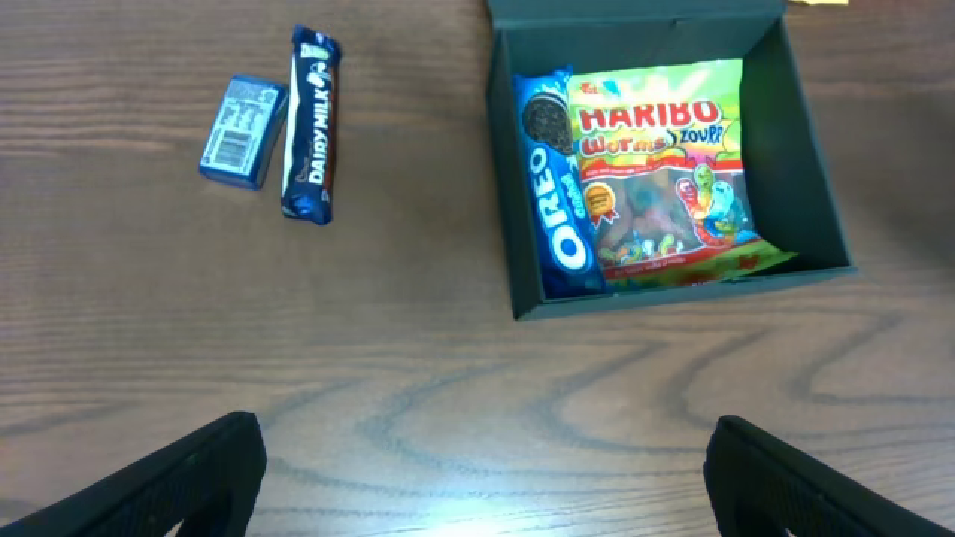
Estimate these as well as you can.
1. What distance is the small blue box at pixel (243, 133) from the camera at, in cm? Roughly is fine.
Roughly 34 cm.
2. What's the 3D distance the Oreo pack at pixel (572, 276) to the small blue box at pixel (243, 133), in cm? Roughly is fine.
Roughly 25 cm.
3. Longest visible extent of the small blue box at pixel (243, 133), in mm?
Roughly 79 mm.
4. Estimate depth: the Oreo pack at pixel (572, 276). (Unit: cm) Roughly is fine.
Roughly 31 cm.
